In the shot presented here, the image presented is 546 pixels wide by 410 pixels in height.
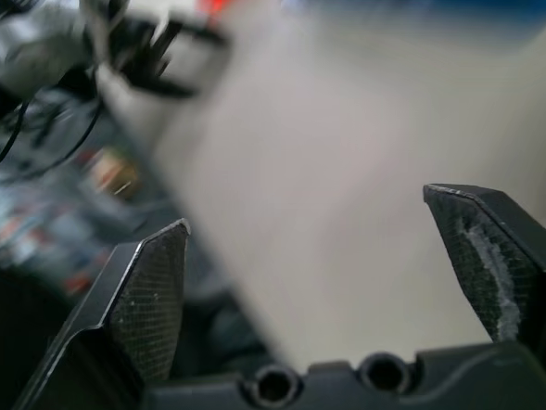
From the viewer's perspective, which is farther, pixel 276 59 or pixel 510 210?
pixel 276 59

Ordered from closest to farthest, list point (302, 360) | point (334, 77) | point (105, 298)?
point (105, 298) < point (302, 360) < point (334, 77)

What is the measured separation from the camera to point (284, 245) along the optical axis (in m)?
0.220

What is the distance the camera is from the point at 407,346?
0.535 feet

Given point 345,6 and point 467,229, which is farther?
point 345,6

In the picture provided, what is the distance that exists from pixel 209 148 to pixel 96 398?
0.815ft

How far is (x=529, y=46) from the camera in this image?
0.193 m

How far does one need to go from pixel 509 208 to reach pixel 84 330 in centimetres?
8.2

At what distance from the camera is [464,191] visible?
3.31 inches

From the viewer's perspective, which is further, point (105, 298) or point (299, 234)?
point (299, 234)

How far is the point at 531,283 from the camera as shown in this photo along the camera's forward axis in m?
0.060

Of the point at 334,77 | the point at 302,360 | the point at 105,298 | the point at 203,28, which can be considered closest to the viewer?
the point at 105,298

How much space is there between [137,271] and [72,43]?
0.334m

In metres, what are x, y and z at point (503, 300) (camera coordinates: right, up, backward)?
(0.044, -0.018, -0.068)

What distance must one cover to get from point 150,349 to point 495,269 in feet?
0.229

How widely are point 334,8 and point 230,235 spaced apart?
19.9 cm

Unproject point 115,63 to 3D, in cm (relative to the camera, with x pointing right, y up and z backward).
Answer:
(-14.4, 12.9, -33.2)

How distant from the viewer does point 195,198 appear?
28.0 centimetres

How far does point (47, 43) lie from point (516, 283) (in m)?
0.386

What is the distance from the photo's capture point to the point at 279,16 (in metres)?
0.325

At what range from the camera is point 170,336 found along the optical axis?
83 mm

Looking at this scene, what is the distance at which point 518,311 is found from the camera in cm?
6.4

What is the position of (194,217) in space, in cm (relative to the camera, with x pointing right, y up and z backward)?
(-5.8, -0.9, -27.2)
